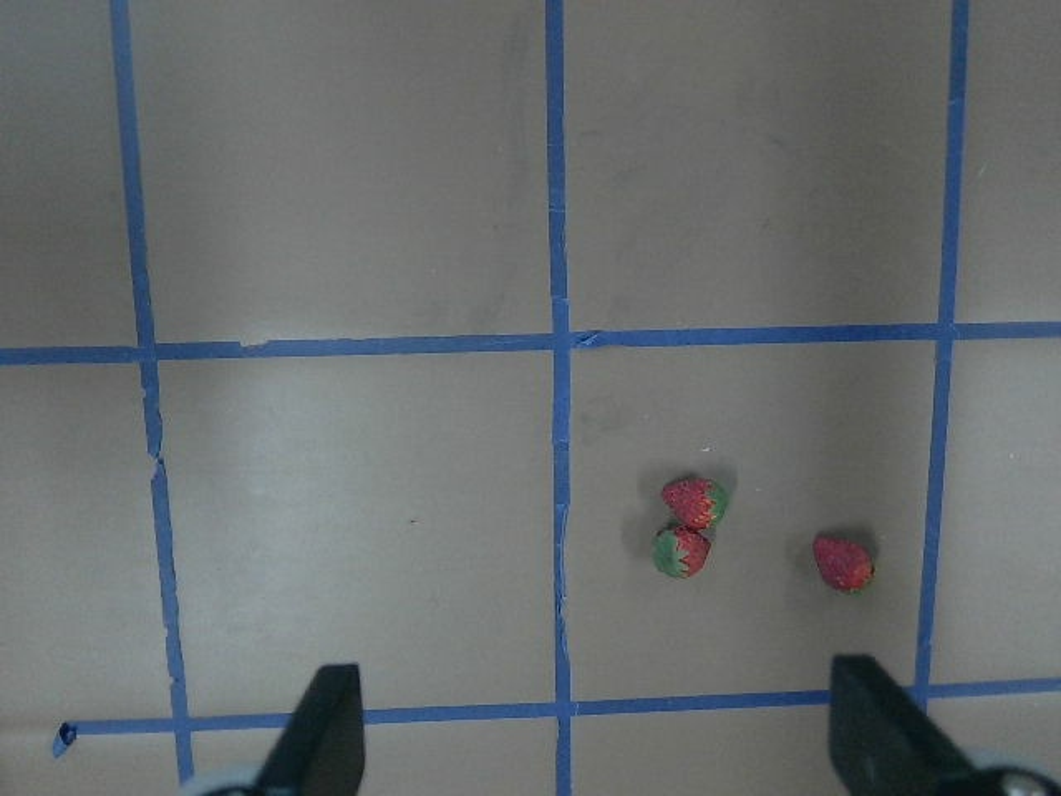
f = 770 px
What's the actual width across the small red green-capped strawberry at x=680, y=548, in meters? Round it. 0.03 meters
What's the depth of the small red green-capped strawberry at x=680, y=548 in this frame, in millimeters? 456 millimeters
